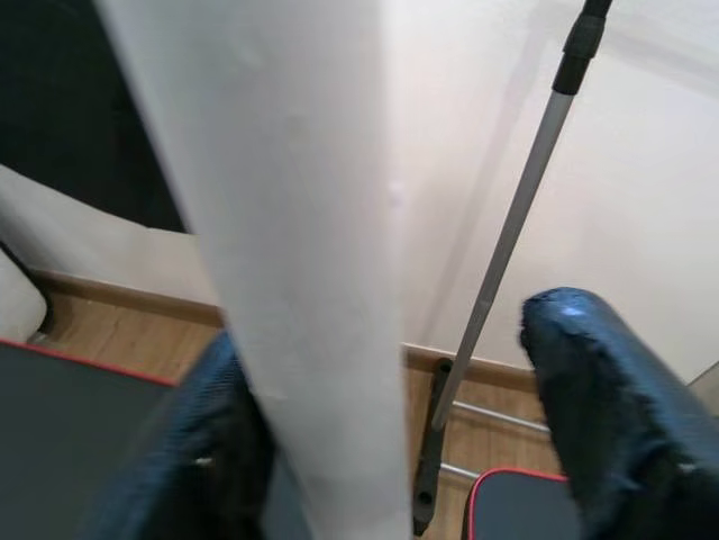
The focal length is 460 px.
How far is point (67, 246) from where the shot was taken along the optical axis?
0.908 meters

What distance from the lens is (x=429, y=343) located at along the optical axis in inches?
35.63

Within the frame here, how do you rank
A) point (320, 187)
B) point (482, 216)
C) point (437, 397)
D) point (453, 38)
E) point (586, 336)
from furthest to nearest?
point (437, 397) > point (482, 216) > point (453, 38) > point (586, 336) > point (320, 187)

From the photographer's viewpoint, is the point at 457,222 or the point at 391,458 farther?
the point at 457,222

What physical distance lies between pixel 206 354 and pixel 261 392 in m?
0.010

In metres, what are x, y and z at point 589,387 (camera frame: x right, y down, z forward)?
(0.037, 0.020, 0.074)

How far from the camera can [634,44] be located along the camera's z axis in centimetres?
44.2

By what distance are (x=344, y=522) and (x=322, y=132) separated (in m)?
0.071

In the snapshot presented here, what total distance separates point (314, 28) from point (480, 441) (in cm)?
94.5

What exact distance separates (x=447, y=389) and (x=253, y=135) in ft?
2.311

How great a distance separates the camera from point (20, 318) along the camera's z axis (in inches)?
35.91

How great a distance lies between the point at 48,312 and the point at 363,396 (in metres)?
1.167

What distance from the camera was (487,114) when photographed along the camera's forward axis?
533mm

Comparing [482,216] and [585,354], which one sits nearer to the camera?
[585,354]

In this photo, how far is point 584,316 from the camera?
7.6cm

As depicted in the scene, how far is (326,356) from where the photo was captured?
61mm

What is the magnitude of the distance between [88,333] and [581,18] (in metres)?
1.081

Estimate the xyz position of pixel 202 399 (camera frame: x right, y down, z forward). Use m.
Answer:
(-0.021, 0.018, 0.060)

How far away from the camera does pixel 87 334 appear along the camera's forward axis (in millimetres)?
1013

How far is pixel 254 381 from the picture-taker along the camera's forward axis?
0.215 ft

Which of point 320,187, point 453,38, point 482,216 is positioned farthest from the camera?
point 482,216

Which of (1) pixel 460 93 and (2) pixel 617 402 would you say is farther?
(1) pixel 460 93

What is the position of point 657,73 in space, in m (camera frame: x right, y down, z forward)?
(0.298, -0.193, 0.457)
